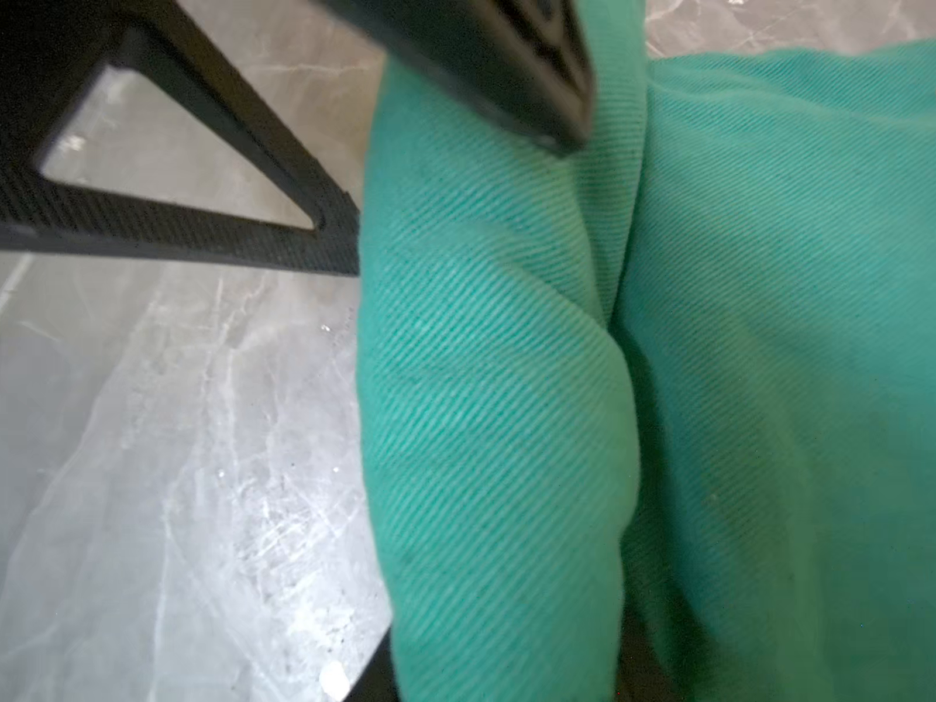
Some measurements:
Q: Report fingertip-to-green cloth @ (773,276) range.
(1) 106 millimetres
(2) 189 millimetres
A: (1)
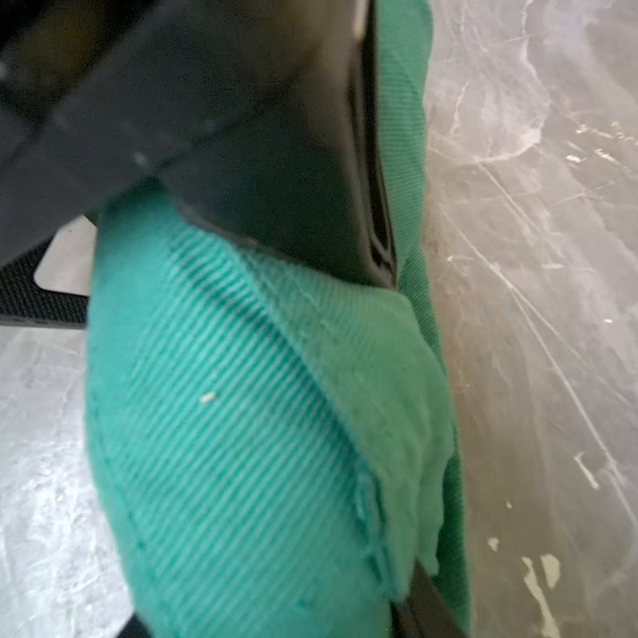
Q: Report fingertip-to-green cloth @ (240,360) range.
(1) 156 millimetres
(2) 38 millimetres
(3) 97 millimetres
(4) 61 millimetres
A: (4)
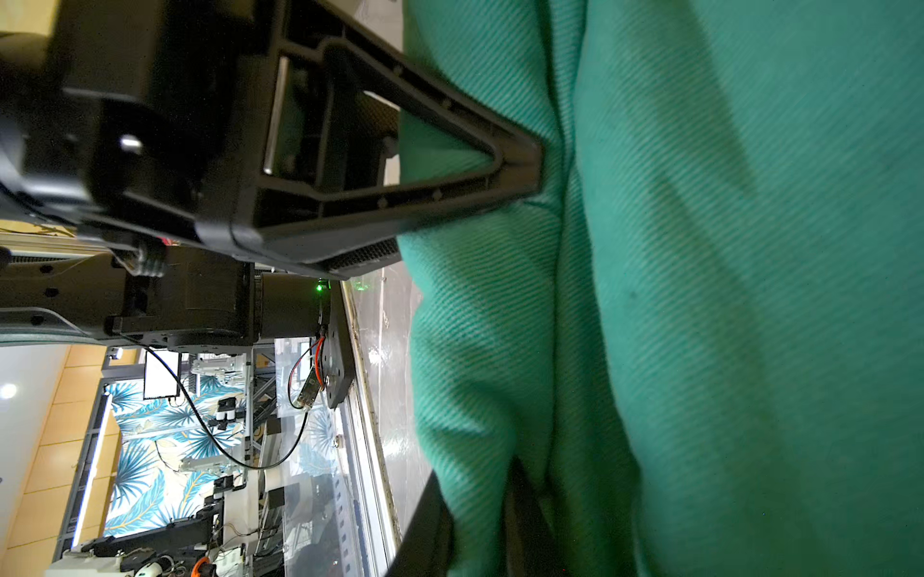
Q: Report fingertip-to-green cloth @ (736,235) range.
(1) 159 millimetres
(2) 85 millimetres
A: (2)
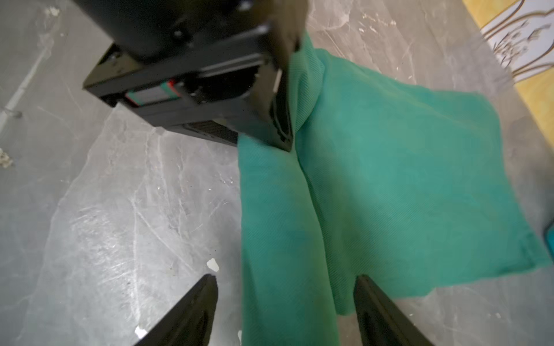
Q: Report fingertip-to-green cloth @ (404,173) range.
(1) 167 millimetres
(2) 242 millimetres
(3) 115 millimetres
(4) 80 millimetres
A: (1)
